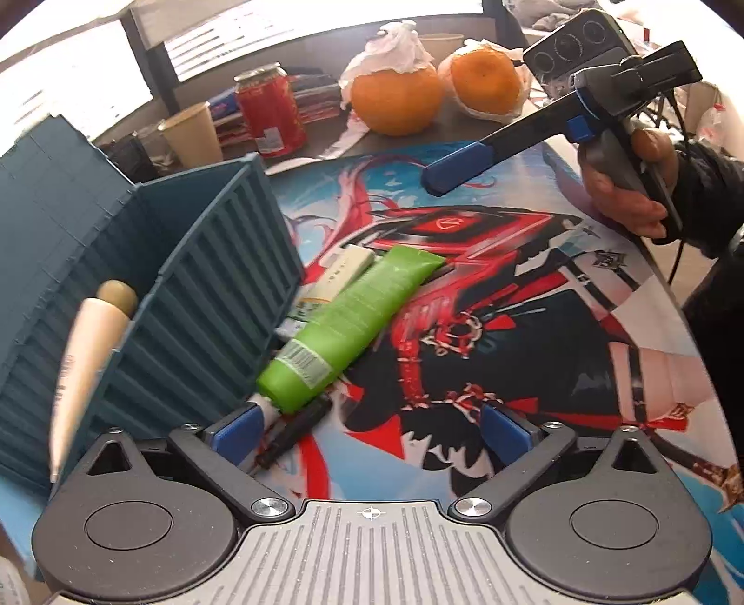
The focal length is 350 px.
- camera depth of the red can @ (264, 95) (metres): 0.32
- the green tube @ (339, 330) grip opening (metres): 0.03
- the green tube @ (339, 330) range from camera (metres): 0.18
